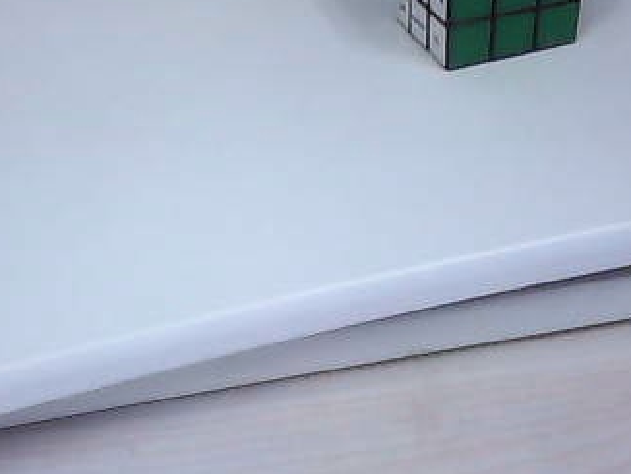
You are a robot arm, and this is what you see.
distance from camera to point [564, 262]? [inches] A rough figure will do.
11 inches.
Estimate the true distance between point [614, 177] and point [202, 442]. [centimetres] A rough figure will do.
16 centimetres.
